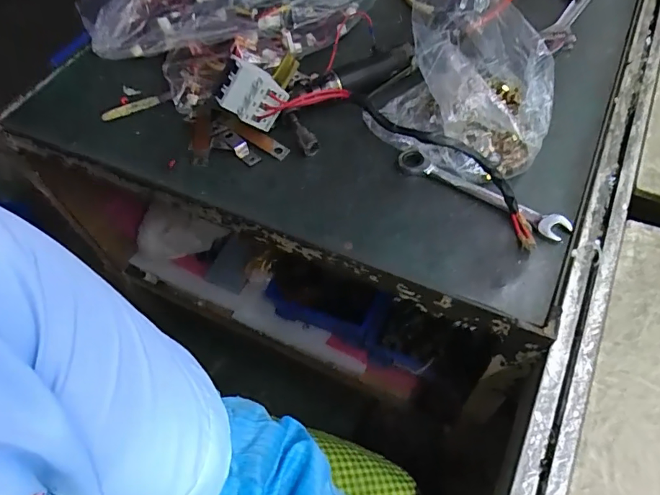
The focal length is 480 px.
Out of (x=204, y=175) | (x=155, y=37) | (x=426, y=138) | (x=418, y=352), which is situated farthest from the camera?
(x=418, y=352)

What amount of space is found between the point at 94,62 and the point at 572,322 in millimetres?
773

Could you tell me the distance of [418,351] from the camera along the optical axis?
840 mm

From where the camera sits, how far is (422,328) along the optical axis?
84.6cm

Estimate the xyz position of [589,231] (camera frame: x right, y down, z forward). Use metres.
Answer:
(0.278, -0.017, 0.510)

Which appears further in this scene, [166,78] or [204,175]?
[166,78]

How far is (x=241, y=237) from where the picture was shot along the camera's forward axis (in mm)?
964

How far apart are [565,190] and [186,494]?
0.483 m

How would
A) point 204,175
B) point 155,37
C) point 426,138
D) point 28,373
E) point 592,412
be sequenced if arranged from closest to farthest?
point 28,373, point 592,412, point 426,138, point 204,175, point 155,37

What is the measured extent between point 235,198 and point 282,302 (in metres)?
0.378

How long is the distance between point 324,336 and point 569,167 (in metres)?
0.514

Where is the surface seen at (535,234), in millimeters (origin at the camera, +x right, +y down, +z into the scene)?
(212, -14, 491)

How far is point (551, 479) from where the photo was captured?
383 millimetres

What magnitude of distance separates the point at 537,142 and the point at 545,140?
1.22 inches

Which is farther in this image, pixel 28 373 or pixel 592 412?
pixel 592 412

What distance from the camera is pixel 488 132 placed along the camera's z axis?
53.7 centimetres

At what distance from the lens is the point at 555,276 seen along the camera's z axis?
1.540 feet

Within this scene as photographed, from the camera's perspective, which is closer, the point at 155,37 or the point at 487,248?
the point at 487,248

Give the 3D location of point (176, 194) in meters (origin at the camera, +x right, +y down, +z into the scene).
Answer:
(-0.184, -0.063, 0.569)

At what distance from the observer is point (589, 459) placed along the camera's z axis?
1.271 ft

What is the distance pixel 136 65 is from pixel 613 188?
680 mm

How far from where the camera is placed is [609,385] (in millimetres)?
418

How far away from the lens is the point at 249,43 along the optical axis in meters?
0.631
